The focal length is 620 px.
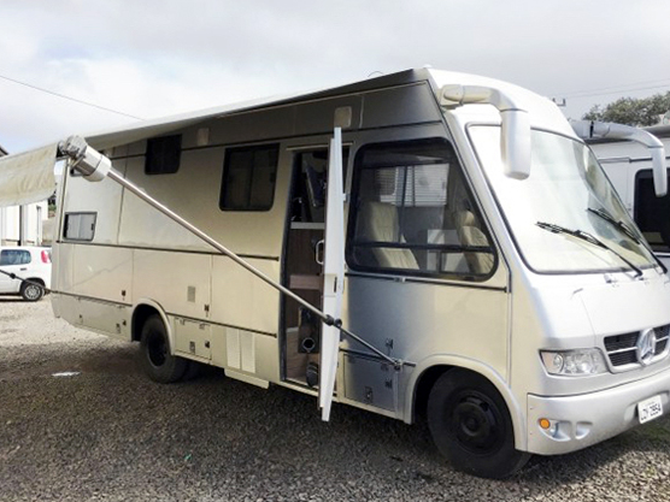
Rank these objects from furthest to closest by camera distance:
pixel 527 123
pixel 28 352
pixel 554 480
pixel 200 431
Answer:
pixel 28 352
pixel 200 431
pixel 554 480
pixel 527 123

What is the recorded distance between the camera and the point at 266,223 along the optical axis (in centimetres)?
515

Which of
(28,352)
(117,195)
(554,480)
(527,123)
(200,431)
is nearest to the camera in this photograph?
(527,123)

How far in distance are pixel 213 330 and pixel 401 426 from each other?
184cm

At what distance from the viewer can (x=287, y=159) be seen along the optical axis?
5.07 metres

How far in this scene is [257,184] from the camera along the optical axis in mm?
5299

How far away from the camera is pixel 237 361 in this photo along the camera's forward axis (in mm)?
5354

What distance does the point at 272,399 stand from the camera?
19.7 ft

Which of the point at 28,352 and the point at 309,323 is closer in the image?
the point at 309,323

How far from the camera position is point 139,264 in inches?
253

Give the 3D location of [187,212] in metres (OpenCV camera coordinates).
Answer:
(-1.42, -0.37, 5.94)

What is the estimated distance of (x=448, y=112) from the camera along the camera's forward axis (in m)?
4.13

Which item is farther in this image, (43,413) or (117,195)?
(117,195)

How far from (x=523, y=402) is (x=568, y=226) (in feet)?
3.97

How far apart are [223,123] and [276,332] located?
2040mm

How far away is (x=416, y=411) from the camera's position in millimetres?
4927

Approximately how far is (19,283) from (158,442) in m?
12.3

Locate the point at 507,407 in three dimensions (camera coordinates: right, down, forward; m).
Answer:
(1.05, 0.95, 3.84)

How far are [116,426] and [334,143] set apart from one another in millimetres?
3014

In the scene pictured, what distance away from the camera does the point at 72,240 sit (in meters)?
7.40

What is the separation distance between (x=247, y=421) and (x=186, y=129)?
2.84 meters

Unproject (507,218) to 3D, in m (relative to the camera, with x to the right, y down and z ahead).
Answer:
(1.06, -0.20, 3.87)

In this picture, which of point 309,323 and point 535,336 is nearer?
point 535,336
